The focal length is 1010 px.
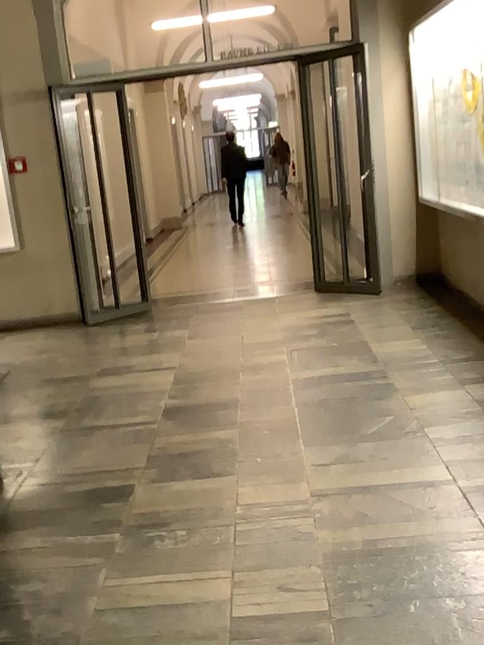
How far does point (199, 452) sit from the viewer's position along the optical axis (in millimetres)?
4812

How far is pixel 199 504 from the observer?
4.13 metres

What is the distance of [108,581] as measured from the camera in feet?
11.3

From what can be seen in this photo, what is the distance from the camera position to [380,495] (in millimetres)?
3999

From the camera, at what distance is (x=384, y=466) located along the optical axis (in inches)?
171
